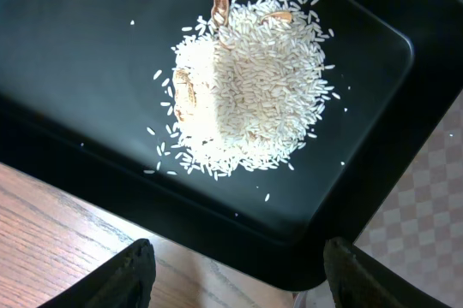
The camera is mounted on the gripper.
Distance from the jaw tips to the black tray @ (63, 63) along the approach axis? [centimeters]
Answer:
About 10.8 centimeters, forward only.
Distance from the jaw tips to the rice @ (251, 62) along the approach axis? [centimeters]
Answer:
About 11.0 centimeters, forward only.
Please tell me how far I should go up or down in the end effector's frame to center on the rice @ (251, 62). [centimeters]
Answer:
For the arm to point straight at the rice @ (251, 62), its up/down shift in gripper coordinates is 4.7 centimeters up.
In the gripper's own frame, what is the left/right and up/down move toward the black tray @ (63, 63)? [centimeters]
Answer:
Move the gripper 10.8 centimeters left and 4.8 centimeters up.
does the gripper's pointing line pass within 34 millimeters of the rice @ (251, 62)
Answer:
no
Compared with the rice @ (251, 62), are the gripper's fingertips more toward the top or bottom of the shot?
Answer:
The gripper's fingertips are nearer the bottom of the shot than the rice @ (251, 62).
